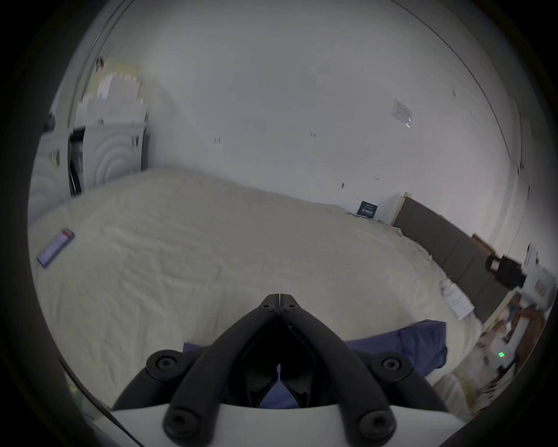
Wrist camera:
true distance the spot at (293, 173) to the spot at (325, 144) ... 314 millimetres
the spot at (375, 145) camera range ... 1052 millimetres
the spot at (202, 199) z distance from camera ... 689 millimetres
